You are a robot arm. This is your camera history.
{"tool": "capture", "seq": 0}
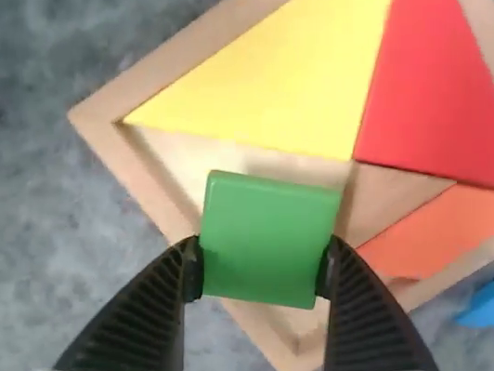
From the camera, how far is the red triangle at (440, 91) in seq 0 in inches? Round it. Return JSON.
{"result_in": 5}

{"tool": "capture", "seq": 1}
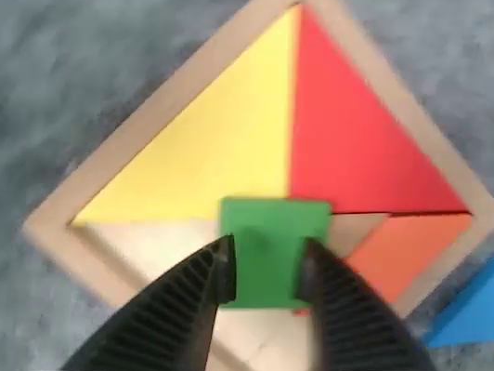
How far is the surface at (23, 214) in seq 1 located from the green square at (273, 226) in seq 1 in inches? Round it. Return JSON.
{"result_in": 3}

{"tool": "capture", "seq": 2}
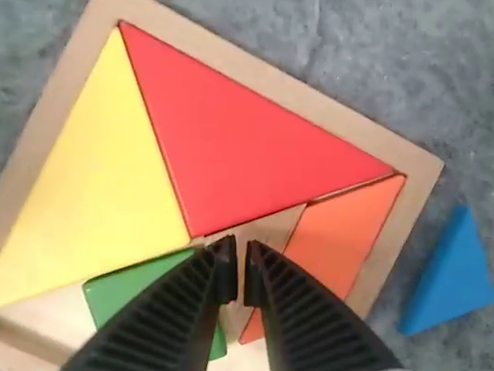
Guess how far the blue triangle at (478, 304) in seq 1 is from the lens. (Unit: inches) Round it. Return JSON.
{"result_in": 6}

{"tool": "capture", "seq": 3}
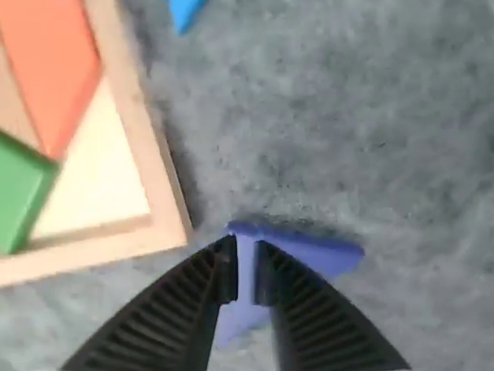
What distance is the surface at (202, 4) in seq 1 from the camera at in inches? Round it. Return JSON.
{"result_in": 5}

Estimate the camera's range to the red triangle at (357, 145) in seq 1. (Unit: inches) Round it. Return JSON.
{"result_in": 6}

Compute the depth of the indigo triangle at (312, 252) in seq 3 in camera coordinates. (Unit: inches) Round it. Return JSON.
{"result_in": 5}

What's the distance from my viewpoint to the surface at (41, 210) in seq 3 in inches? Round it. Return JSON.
{"result_in": 6}

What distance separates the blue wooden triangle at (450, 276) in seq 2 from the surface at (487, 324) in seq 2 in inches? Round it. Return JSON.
{"result_in": 1}

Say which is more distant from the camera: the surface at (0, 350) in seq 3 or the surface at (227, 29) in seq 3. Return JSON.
{"result": "surface at (0, 350) in seq 3"}

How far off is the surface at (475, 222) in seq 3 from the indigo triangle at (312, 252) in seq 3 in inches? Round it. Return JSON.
{"result_in": 2}

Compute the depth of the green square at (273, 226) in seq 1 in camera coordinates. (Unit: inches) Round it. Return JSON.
{"result_in": 5}

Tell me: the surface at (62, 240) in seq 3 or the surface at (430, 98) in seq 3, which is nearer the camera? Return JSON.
{"result": "surface at (430, 98) in seq 3"}

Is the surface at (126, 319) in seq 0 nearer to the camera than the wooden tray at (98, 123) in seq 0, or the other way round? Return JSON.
{"result": "surface at (126, 319) in seq 0"}

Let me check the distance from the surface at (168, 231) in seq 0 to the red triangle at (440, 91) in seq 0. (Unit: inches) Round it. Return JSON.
{"result_in": 4}

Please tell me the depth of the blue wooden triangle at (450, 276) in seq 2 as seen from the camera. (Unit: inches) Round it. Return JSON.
{"result_in": 5}

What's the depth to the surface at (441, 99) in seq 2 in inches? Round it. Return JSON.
{"result_in": 6}

